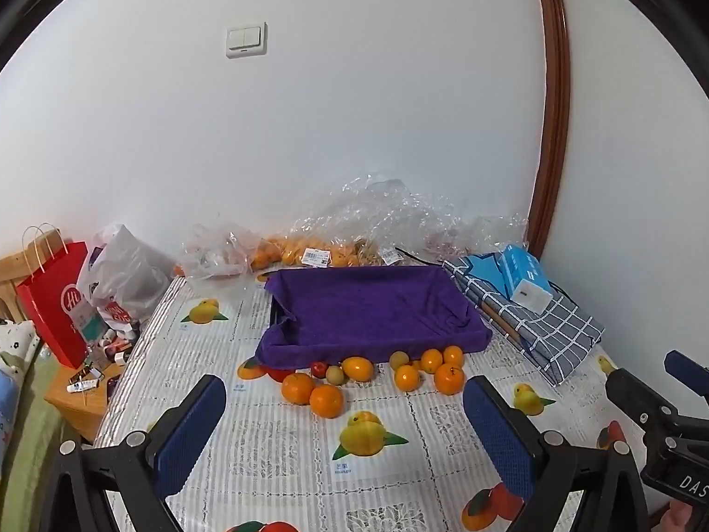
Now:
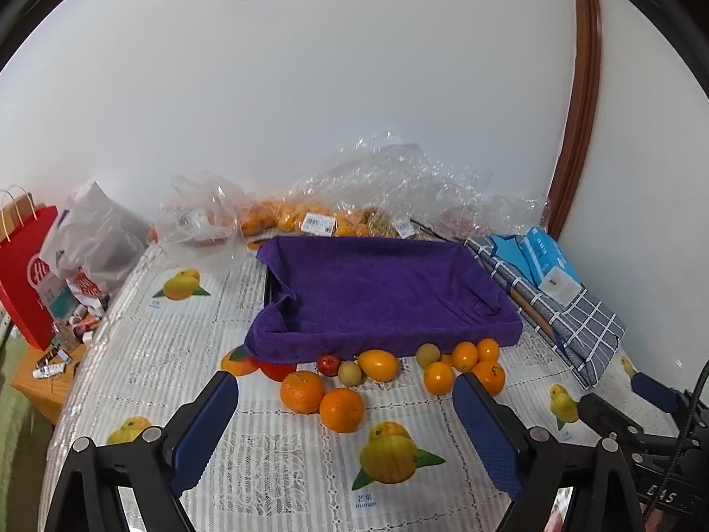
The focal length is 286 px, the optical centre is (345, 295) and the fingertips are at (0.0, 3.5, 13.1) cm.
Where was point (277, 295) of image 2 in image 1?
[280, 318]
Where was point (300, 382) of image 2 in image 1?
[296, 380]
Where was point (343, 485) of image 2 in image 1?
[326, 456]
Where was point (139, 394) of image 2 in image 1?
[174, 394]
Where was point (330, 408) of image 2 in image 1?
[316, 398]
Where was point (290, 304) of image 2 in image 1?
[291, 324]
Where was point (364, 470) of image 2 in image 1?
[342, 446]
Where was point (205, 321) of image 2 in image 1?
[225, 339]
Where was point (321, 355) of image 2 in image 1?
[313, 362]
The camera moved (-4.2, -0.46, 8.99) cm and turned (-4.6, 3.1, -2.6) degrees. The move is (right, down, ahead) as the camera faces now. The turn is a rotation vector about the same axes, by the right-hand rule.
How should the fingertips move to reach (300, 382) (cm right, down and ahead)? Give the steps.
Match in image 1: (296, 380)
Lens distortion: small
Without the rotation = (296, 380) rotated by (4.6, -3.1, 2.6) degrees = (278, 354)
Shift in y = 354 − 382 = -28 px
Pixels from centre = 354 − 295 = 59 px
Depth = (focal length × move down − pixels from centre × move ahead) / shift = (286 × (-0.46) − 59 × 8.99) / (-28) = (-131.56 − 530.41) / (-28) = -661.97 / (-28) = 23.6 cm
Right of the camera ≈ -3.9 cm
Down from the camera ≈ 7.5 cm
Offset = (right, down, depth) − fingertips = (-3.9, 7.5, 23.6) − (0.0, 3.5, 13.1) = (-3.9, 4.0, 10.5) cm
Between the fingers? no
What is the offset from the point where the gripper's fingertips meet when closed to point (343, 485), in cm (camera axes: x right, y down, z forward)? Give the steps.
Match in image 1: (326, 456)
Lens distortion: too large to triangulate
Depth ≈ 19.7 cm
Right of the camera ≈ -0.2 cm
Down from the camera ≈ 15.5 cm
Offset = (right, down, depth) − fingertips = (-0.2, 15.5, 19.7) − (0.0, 3.5, 13.1) = (-0.2, 12.0, 6.6) cm
Between the fingers? no
